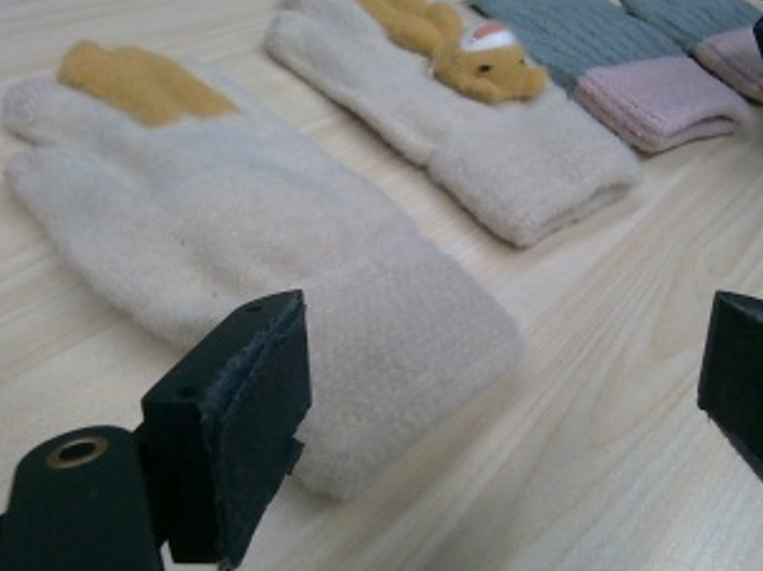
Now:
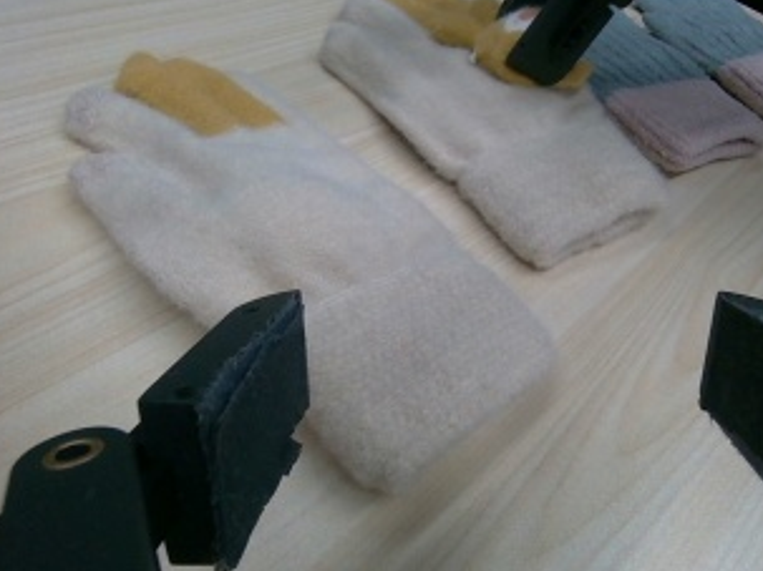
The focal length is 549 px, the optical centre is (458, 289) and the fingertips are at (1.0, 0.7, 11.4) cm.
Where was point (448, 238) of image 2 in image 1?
[410, 226]
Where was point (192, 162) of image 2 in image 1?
[135, 154]
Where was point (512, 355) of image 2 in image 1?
[473, 347]
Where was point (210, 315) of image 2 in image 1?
[149, 315]
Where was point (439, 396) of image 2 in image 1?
[393, 392]
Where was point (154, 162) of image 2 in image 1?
[97, 155]
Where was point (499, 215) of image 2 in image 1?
[475, 194]
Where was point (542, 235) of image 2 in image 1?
[522, 211]
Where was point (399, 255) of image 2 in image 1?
[355, 245]
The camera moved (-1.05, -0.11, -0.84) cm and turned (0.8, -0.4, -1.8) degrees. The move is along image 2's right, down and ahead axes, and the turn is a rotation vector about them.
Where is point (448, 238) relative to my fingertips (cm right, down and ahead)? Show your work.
Match in image 1: (410, 226)
Lens distortion: small
Without the rotation = (410, 226) rotated by (-0.8, 0.4, 1.8) degrees = (416, 232)
Shift in x = 416 − 448 = -32 px
Pixels from centre = 416 − 458 = -42 px
Depth = (focal length × move right − pixels from centre × move ahead) ÷ shift = (549 × (-1.05) − (-42) × (-0.84)) ÷ (-32) = (-576.45 − 35.28) ÷ (-32) = -611.73 ÷ (-32) = 19.1 cm
Right of the camera = (x − centre x) × depth ÷ focal length = (448 − 458) × 19.1 ÷ 549 = -0.3 cm
Down from the camera = (y − centre y) × depth ÷ focal length = (238 − 289) × 19.1 ÷ 549 = -1.8 cm
From the fingertips = (right, down, depth) − fingertips = (-0.3, -1.8, 19.1) − (1.0, 0.7, 11.4) = (-1.3, -2.5, 7.7) cm
Would the fingertips close on that exact spot? no
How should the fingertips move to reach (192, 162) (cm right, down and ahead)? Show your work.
Match in image 1: (135, 154)
Lens distortion: small
Without the rotation = (135, 154) rotated by (-0.8, 0.4, 1.8) degrees = (145, 153)
Shift in x = 145 − 192 = -47 px
Pixels from centre = 145 − 458 = -313 px
Depth = (focal length × move right − pixels from centre × move ahead) ÷ shift = (549 × (-1.05) − (-313) × (-0.84)) ÷ (-47) = (-576.45 − 262.92) ÷ (-47) = -839.37 ÷ (-47) = 17.9 cm
Right of the camera = (x − centre x) × depth ÷ focal length = (192 − 458) × 17.9 ÷ 549 = -8.7 cm
Down from the camera = (y − centre y) × depth ÷ focal length = (162 − 289) × 17.9 ÷ 549 = -4.1 cm
From the fingertips = (right, down, depth) − fingertips = (-8.7, -4.1, 17.9) − (1.0, 0.7, 11.4) = (-9.7, -4.8, 6.5) cm
Would the fingertips close on that exact spot? no
